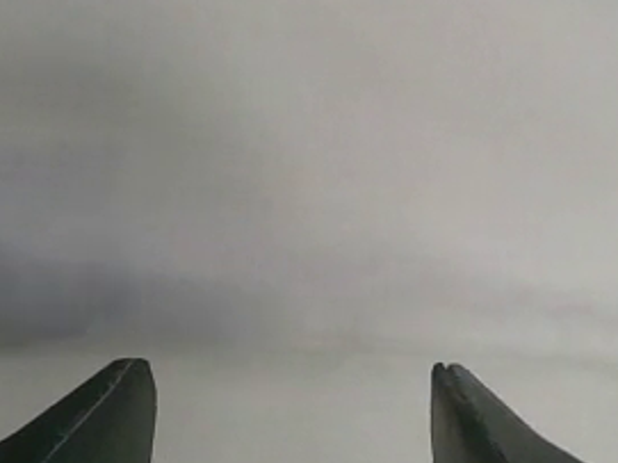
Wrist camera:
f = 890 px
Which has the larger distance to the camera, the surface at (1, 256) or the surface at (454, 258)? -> surface at (454, 258)
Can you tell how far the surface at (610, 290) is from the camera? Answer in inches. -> 10.2
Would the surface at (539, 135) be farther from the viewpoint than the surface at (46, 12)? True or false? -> true
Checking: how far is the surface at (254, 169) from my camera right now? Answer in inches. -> 7.5
